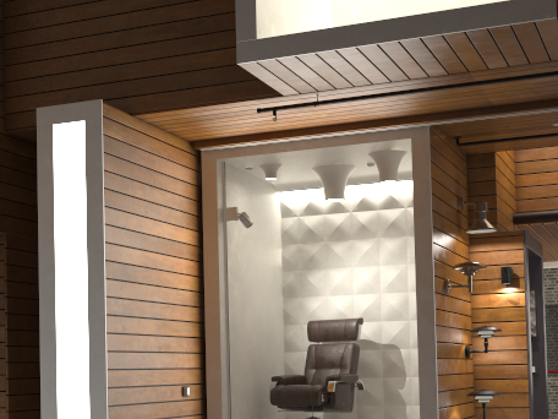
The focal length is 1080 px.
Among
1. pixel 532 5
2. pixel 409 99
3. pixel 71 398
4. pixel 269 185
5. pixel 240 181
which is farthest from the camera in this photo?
pixel 269 185

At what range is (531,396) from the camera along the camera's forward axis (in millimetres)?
10159

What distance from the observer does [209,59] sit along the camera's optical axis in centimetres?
835

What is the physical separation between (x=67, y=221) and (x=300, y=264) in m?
3.50

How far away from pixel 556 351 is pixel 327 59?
41.4 feet

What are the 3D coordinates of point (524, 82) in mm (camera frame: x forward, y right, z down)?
(8016, 1737, -887)

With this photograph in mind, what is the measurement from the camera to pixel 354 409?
1061cm

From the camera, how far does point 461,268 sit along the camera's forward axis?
9.21 meters

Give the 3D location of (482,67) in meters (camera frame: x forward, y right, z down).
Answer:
(7.59, 1.37, -0.94)

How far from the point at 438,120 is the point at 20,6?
3530 millimetres

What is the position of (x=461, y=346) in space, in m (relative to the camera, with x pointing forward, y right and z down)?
(9.83, 1.64, 1.23)

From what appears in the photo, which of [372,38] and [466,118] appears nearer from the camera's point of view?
[372,38]

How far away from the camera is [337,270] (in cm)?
1087

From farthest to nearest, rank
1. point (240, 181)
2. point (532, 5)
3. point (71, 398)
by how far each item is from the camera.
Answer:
point (240, 181), point (71, 398), point (532, 5)

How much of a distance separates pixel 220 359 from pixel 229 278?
0.76 meters

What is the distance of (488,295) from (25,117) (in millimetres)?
4605

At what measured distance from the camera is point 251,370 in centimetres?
1002

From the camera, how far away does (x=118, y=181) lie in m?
8.20

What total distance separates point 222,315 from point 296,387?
3.27 feet

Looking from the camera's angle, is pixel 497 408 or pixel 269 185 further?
pixel 269 185

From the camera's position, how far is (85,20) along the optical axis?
28.9ft

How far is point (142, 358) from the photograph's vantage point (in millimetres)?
8331

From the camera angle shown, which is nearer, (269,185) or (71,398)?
(71,398)
